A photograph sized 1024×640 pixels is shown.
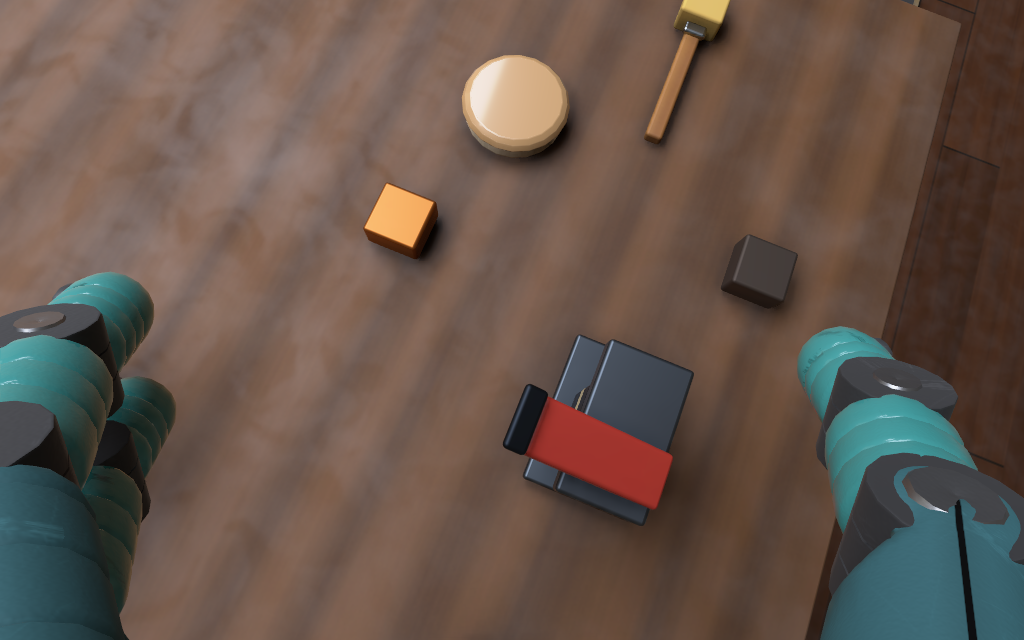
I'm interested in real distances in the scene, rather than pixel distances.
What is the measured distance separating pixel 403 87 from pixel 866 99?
0.925ft

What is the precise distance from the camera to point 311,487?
0.300 metres

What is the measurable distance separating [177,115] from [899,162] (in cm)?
42.3

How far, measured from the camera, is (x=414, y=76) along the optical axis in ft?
1.167

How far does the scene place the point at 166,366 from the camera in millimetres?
309

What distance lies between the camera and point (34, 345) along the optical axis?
0.085m

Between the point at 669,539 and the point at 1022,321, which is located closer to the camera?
the point at 669,539

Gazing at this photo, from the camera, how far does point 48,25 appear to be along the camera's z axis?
34.9 centimetres

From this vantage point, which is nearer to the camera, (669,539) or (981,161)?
(669,539)

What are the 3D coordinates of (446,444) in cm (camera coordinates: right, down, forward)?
(-3.3, 6.4, 30.8)

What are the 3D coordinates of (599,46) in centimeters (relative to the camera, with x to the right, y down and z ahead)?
(5.3, -16.7, 36.8)

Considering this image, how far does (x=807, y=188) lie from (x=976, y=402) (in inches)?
44.89

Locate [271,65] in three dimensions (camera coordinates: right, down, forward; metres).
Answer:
(-0.140, -0.148, 0.352)

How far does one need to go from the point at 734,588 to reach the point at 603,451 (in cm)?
12.6

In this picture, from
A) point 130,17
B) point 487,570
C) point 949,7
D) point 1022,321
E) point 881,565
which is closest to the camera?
point 881,565

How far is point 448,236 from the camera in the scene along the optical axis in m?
0.334

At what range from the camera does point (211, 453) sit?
0.300 m

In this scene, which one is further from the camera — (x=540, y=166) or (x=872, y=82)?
(x=872, y=82)

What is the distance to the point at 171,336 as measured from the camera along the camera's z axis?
31.2cm

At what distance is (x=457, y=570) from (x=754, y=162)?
28.1 cm

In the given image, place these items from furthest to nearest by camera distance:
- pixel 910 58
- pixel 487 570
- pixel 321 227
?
pixel 910 58
pixel 321 227
pixel 487 570

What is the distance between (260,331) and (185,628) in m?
0.144

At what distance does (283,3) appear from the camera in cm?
36.2
